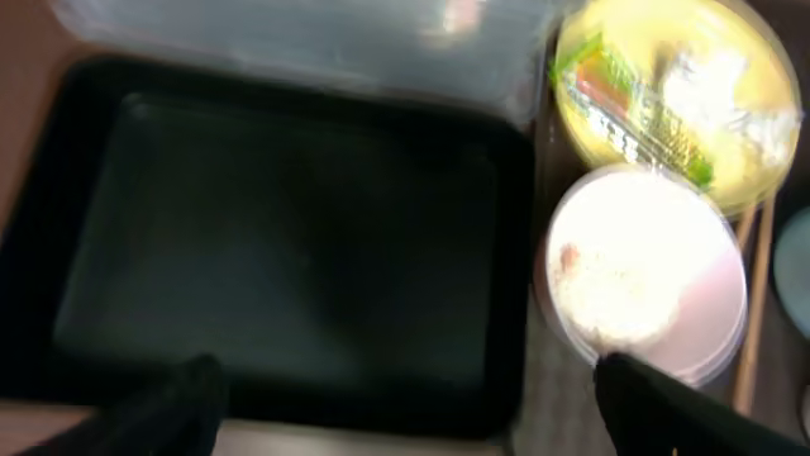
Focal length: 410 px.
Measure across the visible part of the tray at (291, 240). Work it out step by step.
True size: about 27.2 cm
Opposite edges: (11, 222), (528, 271)
Size in the image = sqrt((528 - 11)^2 + (271 - 222)^2) = 519 px
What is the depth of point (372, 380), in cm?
24.3
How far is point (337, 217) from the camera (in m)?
0.262
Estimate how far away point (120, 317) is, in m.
0.234
